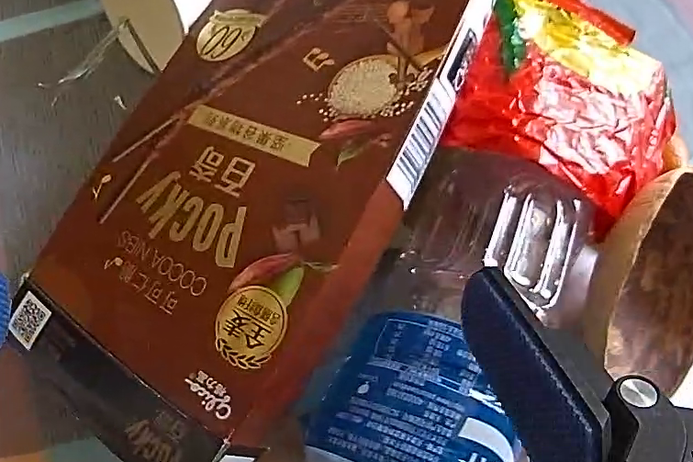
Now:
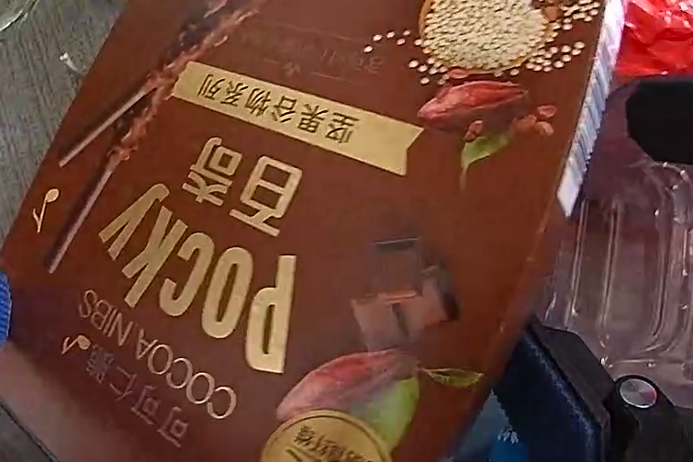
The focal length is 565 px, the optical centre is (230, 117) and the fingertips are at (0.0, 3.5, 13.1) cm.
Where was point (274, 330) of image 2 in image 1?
[231, 246]
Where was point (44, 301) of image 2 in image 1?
[94, 240]
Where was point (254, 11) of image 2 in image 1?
[240, 78]
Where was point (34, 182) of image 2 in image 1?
[94, 171]
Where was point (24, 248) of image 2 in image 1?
[83, 209]
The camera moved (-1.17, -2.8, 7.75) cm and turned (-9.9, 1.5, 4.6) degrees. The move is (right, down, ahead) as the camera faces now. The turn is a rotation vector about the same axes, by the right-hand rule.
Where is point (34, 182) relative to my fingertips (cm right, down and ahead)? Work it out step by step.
In image 1: (94, 171)
Lens distortion: small
Without the rotation = (94, 171) rotated by (9.9, -1.5, -4.6) degrees = (80, 85)
Disparity in y = 85 - 182 = -97 px
Pixels from centre = 85 - 117 = -32 px
Depth = (focal length × move down - pixels from centre × move ahead) / disparity = (565 × (-2.8) - (-32) × 7.75) / (-97) = (-1582 - (-248)) / (-97) = -1334 / (-97) = 13.8 cm
Right of the camera ≈ -5.0 cm
Down from the camera ≈ 1.6 cm
From the fingertips = (right, down, depth) - fingertips = (-5.0, 1.6, 13.8) - (0.0, 3.5, 13.1) = (-5.0, -1.9, 0.7) cm
Between the fingers? maybe
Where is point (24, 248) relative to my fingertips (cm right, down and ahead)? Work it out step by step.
In image 1: (83, 209)
Lens distortion: noticeable, but triangulation still works here
Without the rotation = (83, 209) rotated by (9.9, -1.5, -4.6) degrees = (73, 123)
Disparity in y = 123 - 248 = -125 px
Pixels from centre = 123 - 117 = 6 px
Depth = (focal length × move down - pixels from centre × move ahead) / disparity = (565 × (-2.8) - 6 × 7.75) / (-125) = (-1582 - 46.5) / (-125) = -1628.5 / (-125) = 13.0 cm
Right of the camera ≈ -5.1 cm
Down from the camera ≈ 3.2 cm
From the fingertips = (right, down, depth) - fingertips = (-5.1, 3.2, 13.0) - (0.0, 3.5, 13.1) = (-5.1, -0.3, -0.1) cm
Between the fingers? no
